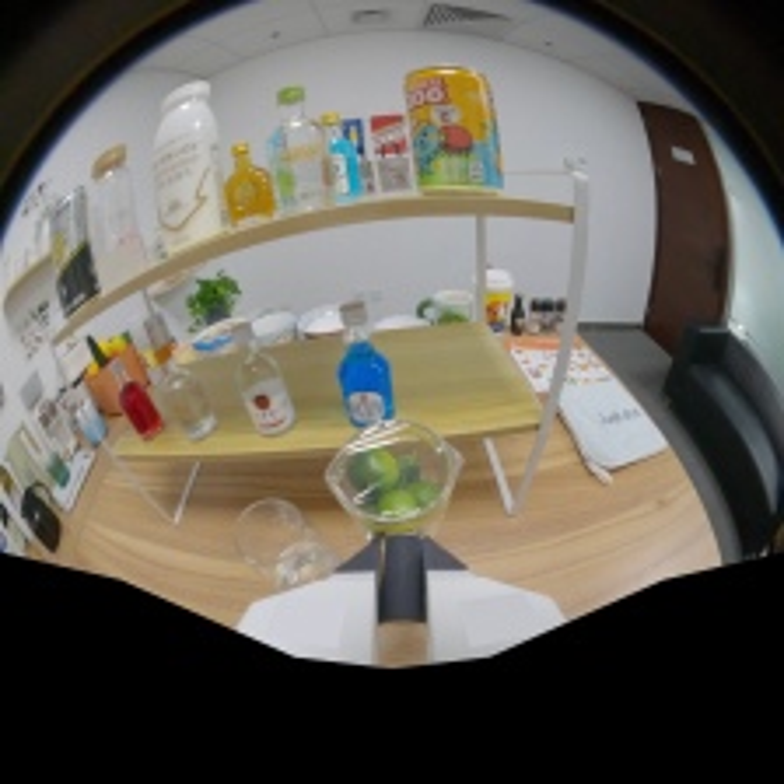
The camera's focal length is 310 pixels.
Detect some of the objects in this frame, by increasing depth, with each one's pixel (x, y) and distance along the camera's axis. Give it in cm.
- clear glass bottle: [302, 152], 12.6 cm
- clear glass bottle: [365, 379], 21.9 cm
- clear glass bottle: [260, 383], 21.9 cm
- small amber bottle: [250, 197], 22.4 cm
- clear glass bottle: [183, 393], 22.6 cm
- red liquid bottle: [134, 400], 23.3 cm
- clear drinking glass: [274, 540], 25.6 cm
- two-tier wooden shelf: [449, 379], 29.2 cm
- green potted plant: [215, 299], 123.0 cm

